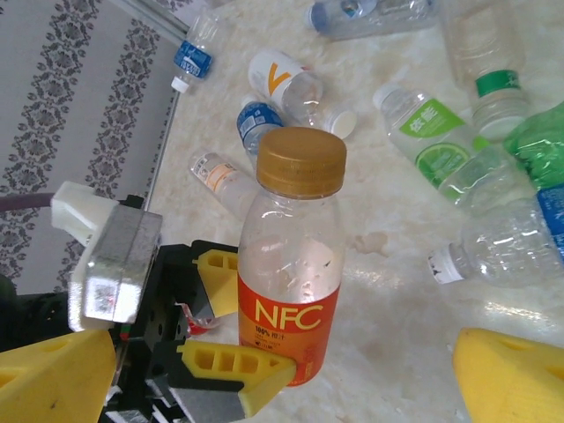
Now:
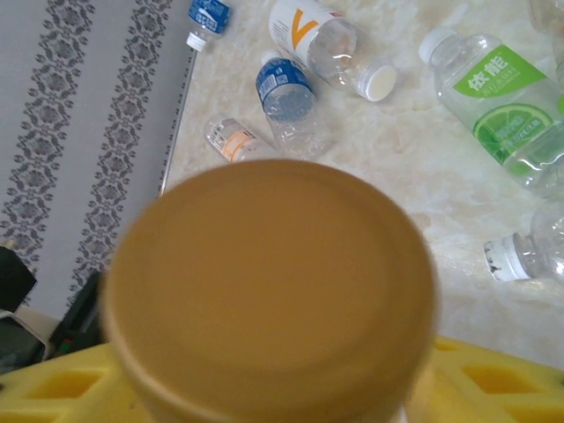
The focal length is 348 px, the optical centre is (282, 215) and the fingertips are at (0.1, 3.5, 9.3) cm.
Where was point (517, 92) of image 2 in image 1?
[445, 134]
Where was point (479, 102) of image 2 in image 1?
[418, 141]
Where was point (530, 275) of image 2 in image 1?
[463, 276]
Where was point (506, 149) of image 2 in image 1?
[439, 177]
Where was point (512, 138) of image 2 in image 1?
[443, 169]
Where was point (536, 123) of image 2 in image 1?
[459, 157]
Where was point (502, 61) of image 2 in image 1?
[433, 110]
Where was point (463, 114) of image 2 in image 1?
[407, 150]
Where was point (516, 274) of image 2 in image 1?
[453, 276]
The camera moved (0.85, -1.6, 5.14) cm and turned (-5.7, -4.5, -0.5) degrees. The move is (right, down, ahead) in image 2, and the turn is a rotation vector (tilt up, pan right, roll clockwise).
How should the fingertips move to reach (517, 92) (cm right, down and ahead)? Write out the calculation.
Same point in image 1: (445, 134)
Lens distortion: small
Corrected for the turn = (445, 134) rotated by (5.7, 4.5, 0.5) degrees = (486, 94)
Parallax in x = 486 − 517 = -31 px
Pixels from centre = 486 − 282 = 204 px
Depth = (focal length × move right − pixels from centre × move ahead) / parallax = (348 × 0.85 − 204 × 5.14) / (-31) = (295.8 − 1048.56) / (-31) = -752.76 / (-31) = 24.3 cm
Right of the camera ≈ 16.7 cm
Down from the camera ≈ -8.7 cm
Offset = (right, down, depth) − fingertips = (16.7, -8.7, 24.3) − (0.1, 3.5, 9.3) = (16.6, -12.2, 15.0) cm
Would closing now pinch that exact spot? no
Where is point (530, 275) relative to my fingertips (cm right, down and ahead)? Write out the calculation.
Same point in image 1: (463, 276)
Lens distortion: small
Corrected for the turn = (463, 276) rotated by (5.7, 4.5, 0.5) degrees = (496, 244)
Parallax in x = 496 − 530 = -34 px
Pixels from centre = 496 − 282 = 214 px
Depth = (focal length × move right − pixels from centre × move ahead) / parallax = (348 × 0.85 − 214 × 5.14) / (-34) = (295.8 − 1099.96) / (-34) = -804.16 / (-34) = 23.7 cm
Right of the camera ≈ 17.2 cm
Down from the camera ≈ 4.1 cm
Offset = (right, down, depth) − fingertips = (17.2, 4.1, 23.7) − (0.1, 3.5, 9.3) = (17.1, 0.6, 14.4) cm
Would closing now pinch that exact spot? no
